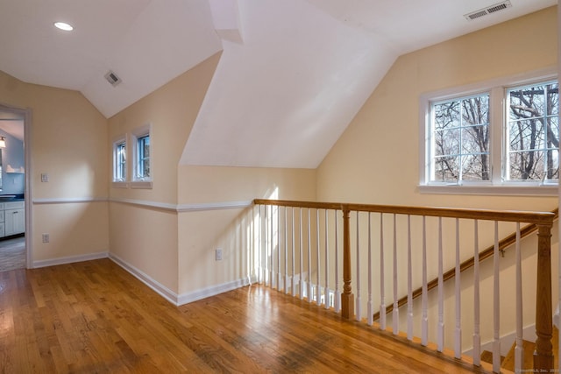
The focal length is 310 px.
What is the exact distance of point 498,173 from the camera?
8.81 feet

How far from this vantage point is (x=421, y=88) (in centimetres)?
312

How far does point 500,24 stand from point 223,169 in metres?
2.82

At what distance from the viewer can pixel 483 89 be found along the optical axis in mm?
2740

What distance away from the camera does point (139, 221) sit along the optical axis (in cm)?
364

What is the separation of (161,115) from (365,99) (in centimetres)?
227

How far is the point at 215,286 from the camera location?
310 centimetres

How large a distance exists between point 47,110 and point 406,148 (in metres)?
4.63

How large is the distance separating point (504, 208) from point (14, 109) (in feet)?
18.3

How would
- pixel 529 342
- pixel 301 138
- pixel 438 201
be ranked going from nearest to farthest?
pixel 529 342 < pixel 438 201 < pixel 301 138

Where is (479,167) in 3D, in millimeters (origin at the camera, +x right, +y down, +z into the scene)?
(1859, -181, 2861)

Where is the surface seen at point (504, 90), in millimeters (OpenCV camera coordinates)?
(1946, -838, 2656)

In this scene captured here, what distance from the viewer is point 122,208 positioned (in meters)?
4.15

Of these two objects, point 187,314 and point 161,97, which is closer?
point 187,314

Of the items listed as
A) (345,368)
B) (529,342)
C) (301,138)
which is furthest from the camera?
(301,138)

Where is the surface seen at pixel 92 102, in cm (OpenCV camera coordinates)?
(-273, -123, 443)

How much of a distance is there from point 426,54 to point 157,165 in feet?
9.79

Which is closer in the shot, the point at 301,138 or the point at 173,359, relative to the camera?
the point at 173,359

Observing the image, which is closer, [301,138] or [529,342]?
[529,342]

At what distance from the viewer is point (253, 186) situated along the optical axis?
11.3 ft

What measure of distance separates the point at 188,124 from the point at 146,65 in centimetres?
84

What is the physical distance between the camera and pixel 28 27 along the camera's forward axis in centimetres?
273

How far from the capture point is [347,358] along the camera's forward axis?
76.2 inches
